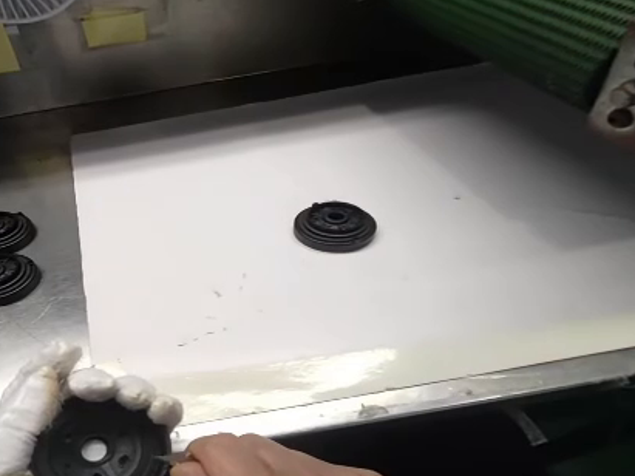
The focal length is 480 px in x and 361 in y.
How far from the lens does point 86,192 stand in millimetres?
443

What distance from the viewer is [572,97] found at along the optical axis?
320 millimetres

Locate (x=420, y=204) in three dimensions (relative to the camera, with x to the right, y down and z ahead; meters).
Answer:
(0.080, -0.037, 0.454)

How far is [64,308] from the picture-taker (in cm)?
32.8

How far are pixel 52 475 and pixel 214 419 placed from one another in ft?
0.365

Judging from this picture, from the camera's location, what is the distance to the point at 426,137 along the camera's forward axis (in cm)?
54.3

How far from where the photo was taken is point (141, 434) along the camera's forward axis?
0.697 feet

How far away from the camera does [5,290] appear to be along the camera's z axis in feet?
1.066

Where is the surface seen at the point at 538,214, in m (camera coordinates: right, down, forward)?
(0.164, -0.023, 0.451)

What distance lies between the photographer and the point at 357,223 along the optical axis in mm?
410

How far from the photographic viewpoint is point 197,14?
0.828m

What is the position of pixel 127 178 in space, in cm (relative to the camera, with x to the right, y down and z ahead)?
(-18.7, -8.1, 46.4)

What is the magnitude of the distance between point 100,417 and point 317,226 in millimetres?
249

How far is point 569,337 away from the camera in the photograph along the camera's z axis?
359mm
